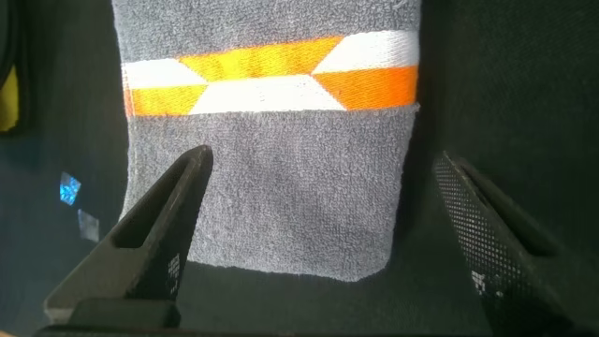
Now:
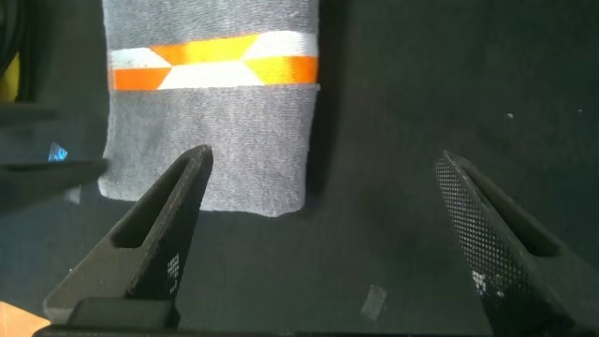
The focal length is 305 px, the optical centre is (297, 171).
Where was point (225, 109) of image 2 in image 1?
[287, 144]
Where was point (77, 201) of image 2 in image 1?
[95, 239]
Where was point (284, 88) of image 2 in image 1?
[379, 115]
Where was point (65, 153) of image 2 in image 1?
[77, 184]
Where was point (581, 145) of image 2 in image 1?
out of view
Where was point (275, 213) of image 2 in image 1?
[356, 278]
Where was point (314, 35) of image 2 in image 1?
[416, 33]
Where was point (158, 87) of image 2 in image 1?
[190, 111]
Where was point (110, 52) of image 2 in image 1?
[125, 66]
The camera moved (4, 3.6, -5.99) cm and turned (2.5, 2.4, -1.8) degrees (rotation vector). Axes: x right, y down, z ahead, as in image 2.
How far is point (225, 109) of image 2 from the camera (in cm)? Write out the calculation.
Same point in image 1: (287, 144)
Lens distortion: small
Corrected for the turn = (287, 144) rotated by (-2.5, -2.4, 1.8) degrees = (275, 157)
Parallax in x = 275 - 225 = 50 px
Pixels from centre = 275 - 297 = -22 px
Depth = (focal length · move right - pixels from centre · move ahead) / parallax = (305 · 4 - (-22) · (-5.99)) / 50 = (1220 - 131.78) / 50 = 1088.22 / 50 = 21.8 cm
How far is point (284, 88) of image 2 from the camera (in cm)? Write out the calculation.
Same point in image 1: (379, 115)
Lens distortion: small
Corrected for the turn = (379, 115) rotated by (-2.5, -2.4, 1.8) degrees = (366, 132)
Parallax in x = 366 - 284 = 82 px
Pixels from centre = 366 - 297 = 69 px
Depth = (focal length · move right - pixels from centre · move ahead) / parallax = (305 · 4 - 69 · (-5.99)) / 82 = (1220 - (-413.31)) / 82 = 1633.31 / 82 = 19.9 cm
